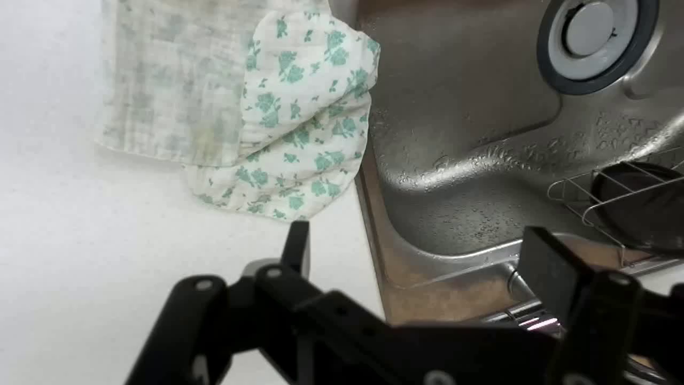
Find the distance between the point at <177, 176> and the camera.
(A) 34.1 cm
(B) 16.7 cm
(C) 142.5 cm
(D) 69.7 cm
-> A
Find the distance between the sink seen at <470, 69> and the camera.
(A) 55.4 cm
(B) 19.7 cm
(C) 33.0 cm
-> A
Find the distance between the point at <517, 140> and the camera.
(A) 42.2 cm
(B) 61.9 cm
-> B
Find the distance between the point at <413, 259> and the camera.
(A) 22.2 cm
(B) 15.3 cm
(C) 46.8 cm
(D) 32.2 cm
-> C
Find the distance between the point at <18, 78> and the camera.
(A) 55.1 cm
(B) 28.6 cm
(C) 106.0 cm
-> B
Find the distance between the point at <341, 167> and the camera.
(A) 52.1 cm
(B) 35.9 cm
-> B
